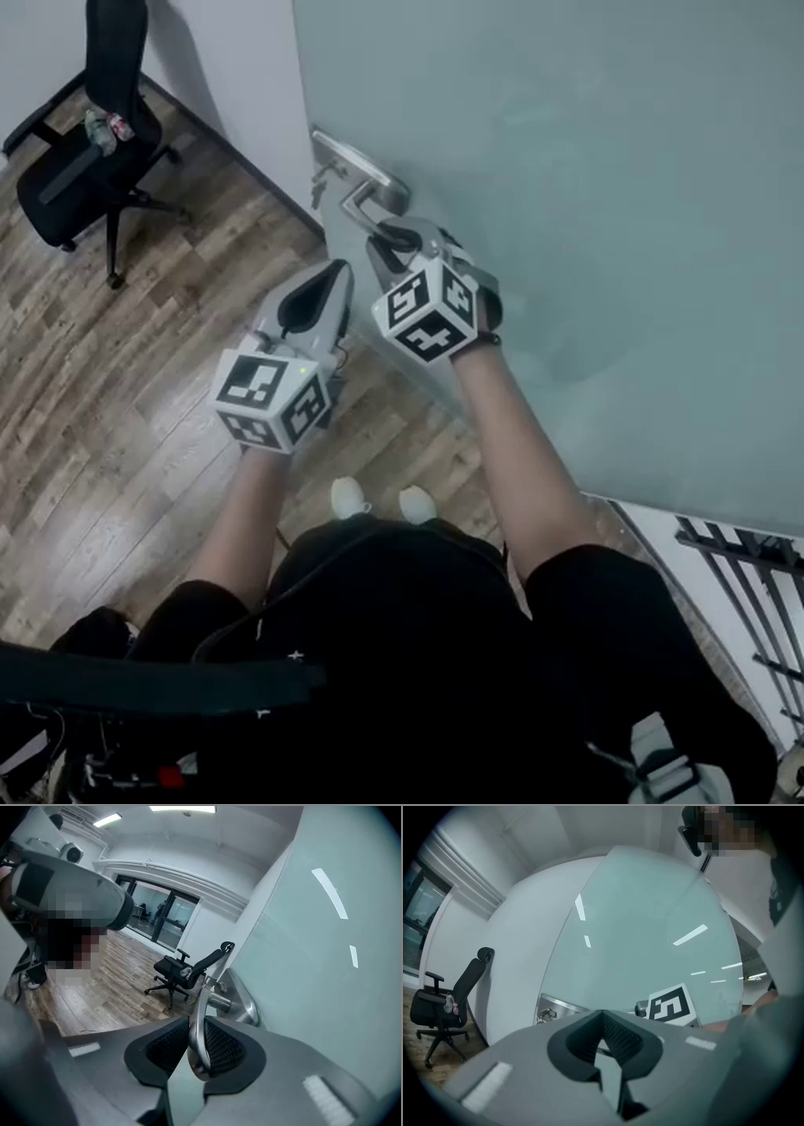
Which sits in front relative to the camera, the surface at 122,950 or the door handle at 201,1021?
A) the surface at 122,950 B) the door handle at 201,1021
B)

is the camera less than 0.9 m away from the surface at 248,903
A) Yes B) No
B)

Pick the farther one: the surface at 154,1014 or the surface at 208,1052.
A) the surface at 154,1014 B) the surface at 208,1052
A)

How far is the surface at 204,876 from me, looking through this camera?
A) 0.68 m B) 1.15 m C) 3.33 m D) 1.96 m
D)

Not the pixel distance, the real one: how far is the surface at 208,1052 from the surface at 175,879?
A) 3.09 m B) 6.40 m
A)

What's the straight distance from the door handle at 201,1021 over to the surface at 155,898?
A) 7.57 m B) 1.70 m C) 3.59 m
C)

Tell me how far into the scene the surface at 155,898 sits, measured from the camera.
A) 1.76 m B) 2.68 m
B)

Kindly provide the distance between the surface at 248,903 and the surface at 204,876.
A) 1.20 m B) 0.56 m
A)

